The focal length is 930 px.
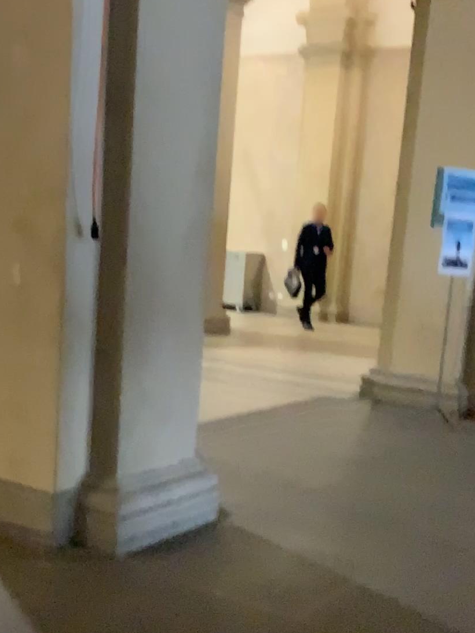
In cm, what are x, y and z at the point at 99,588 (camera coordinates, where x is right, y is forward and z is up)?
(-48, 318, -95)

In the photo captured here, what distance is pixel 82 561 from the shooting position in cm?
344

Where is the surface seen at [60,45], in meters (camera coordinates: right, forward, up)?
(-0.65, 3.49, 0.98)

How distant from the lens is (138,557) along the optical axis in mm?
3542

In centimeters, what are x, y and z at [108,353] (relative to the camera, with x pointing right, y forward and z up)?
(-50, 359, -14)

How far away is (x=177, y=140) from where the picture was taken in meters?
3.71

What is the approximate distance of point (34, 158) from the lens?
353cm

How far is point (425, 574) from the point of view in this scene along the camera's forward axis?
3.56 m

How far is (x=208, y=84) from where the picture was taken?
148 inches

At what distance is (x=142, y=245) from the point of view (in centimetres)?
368

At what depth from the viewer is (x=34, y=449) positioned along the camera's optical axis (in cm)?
356

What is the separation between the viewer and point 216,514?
4.12 m
